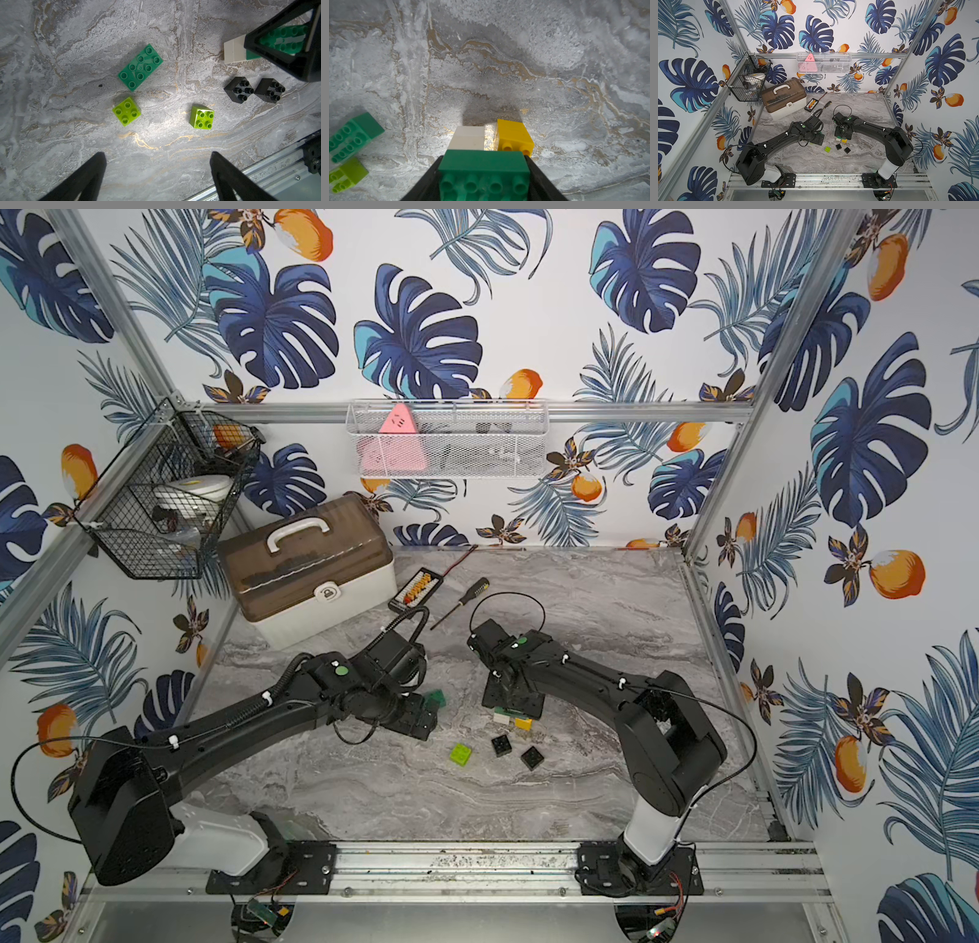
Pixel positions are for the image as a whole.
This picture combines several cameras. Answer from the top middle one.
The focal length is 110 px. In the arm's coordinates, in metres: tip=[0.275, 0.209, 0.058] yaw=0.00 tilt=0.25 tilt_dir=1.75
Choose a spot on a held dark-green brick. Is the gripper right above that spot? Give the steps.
Held dark-green brick: pixel (483, 167)
Going straight down, the gripper lands at: (485, 162)
Gap right in the image: about 0.000 m
Gap up in the image: about 0.014 m (measured parallel to the ground, though from here the point appears below the landing spot)
Image right, in the arm's axes = (cos(yaw), sin(yaw)) = (cos(0.00), sin(0.00)) = (1.000, 0.000)
Image up, in the arm's axes = (-sin(yaw), cos(yaw)) = (0.000, 1.000)
Move = gap right * image right + gap up * image up = 0.000 * (1.000, 0.000) + 0.014 * (0.000, 1.000) = (0.000, 0.014) m
Goal = tip + move = (0.275, 0.209) + (0.000, 0.014) = (0.275, 0.223) m
Length of the move = sqrt(0.000^2 + 0.014^2) = 0.014 m
Lined up (within 0.02 m)? 0.014 < 0.02, so yes
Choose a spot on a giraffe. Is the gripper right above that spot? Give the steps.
Giraffe: pixel (478, 156)
Going straight down, the gripper lands at: (485, 162)
Gap right in the image: about -0.004 m
Gap up in the image: about 0.015 m
Image right, in the arm's axes = (cos(yaw), sin(yaw)) = (cos(0.00), sin(0.00)) = (1.000, 0.000)
Image up, in the arm's axes = (-sin(yaw), cos(yaw)) = (0.000, 1.000)
Move = gap right * image right + gap up * image up = -0.004 * (1.000, 0.000) + 0.015 * (0.000, 1.000) = (-0.004, 0.015) m
Goal = tip + move = (0.275, 0.209) + (-0.004, 0.015) = (0.271, 0.224) m
Length of the move = sqrt((-0.004)^2 + 0.015^2) = 0.016 m
Lined up (within 0.02 m)? 0.016 < 0.02, so yes
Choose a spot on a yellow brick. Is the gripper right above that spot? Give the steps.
Yellow brick: pixel (513, 135)
Going straight down, the gripper lands at: (485, 162)
Gap right in the image: about 0.025 m
Gap up in the image: about 0.016 m
Image right, in the arm's axes = (cos(yaw), sin(yaw)) = (cos(0.00), sin(0.00)) = (1.000, 0.000)
Image up, in the arm's axes = (-sin(yaw), cos(yaw)) = (0.000, 1.000)
Move = gap right * image right + gap up * image up = 0.025 * (1.000, 0.000) + 0.016 * (0.000, 1.000) = (0.025, 0.016) m
Goal = tip + move = (0.275, 0.209) + (0.025, 0.016) = (0.300, 0.225) m
Length of the move = sqrt(0.025^2 + 0.016^2) = 0.030 m
Lined up (within 0.02 m)? 0.030 >= 0.02, so no
